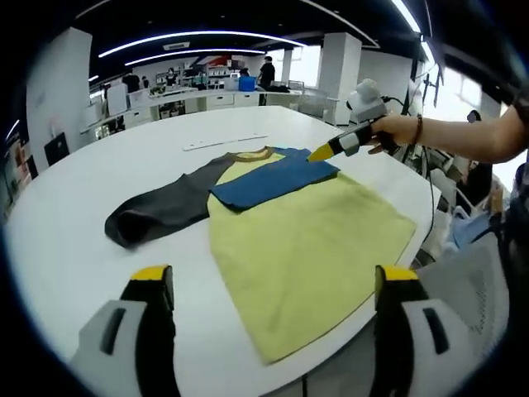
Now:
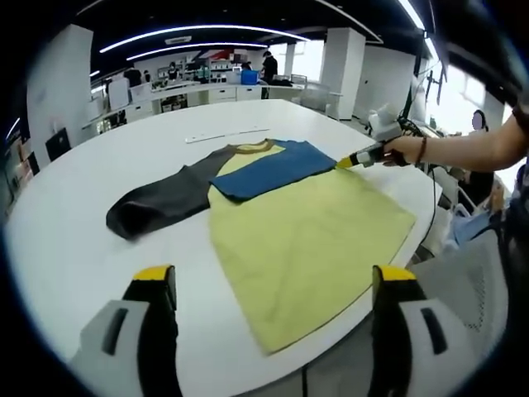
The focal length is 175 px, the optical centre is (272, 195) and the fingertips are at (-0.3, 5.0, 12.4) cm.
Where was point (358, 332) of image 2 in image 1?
[359, 339]
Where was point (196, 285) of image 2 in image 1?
[195, 294]
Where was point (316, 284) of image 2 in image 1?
[316, 293]
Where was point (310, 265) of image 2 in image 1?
[310, 273]
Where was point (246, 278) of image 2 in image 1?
[246, 287]
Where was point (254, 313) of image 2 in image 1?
[254, 323]
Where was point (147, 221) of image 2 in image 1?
[145, 230]
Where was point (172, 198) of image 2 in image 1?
[170, 206]
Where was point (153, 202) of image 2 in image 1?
[151, 210]
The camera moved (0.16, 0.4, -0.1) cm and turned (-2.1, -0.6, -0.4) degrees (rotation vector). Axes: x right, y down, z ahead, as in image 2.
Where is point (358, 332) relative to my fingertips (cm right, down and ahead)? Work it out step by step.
In image 1: (359, 339)
Lens distortion: too large to triangulate
Depth by eye ≈ 13.7 cm
Right of the camera ≈ 9.9 cm
Down from the camera ≈ 15.9 cm
From the fingertips = (right, down, depth) - fingertips = (9.9, 15.9, 13.7) - (-0.3, 5.0, 12.4) = (10.2, 10.9, 1.3) cm
Is that point where the fingertips would close? no
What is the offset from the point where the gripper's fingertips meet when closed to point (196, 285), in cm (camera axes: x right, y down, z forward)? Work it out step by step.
In image 1: (195, 294)
Lens distortion: too large to triangulate
Depth by eye ≈ 17.2 cm
Right of the camera ≈ -9.0 cm
Down from the camera ≈ 10.7 cm
From the fingertips = (right, down, depth) - fingertips = (-9.0, 10.7, 17.2) - (-0.3, 5.0, 12.4) = (-8.7, 5.7, 4.8) cm
Is that point where the fingertips would close? no
